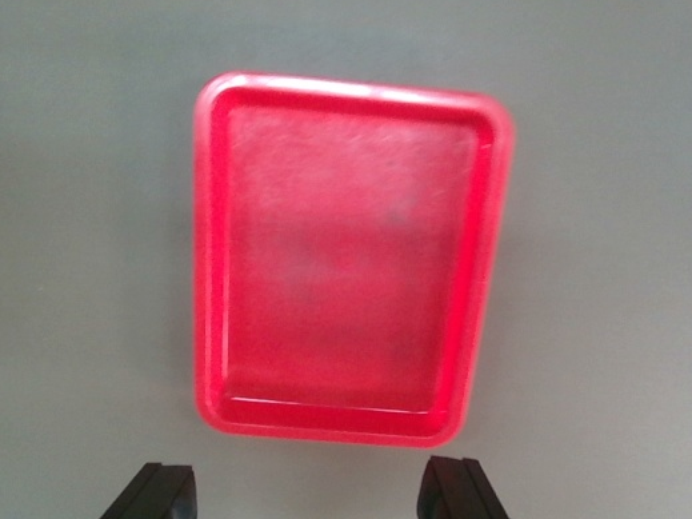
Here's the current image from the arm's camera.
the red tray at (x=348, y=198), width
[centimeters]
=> Roughly 26.2 cm.
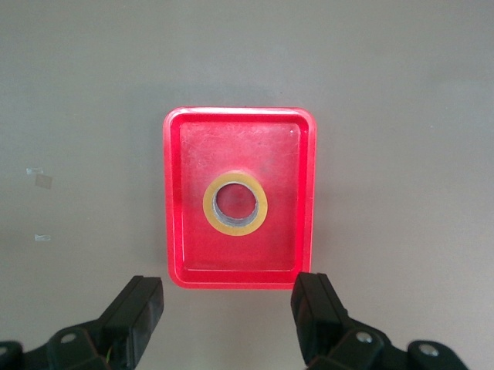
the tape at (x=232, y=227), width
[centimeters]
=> Roughly 10.9 cm.
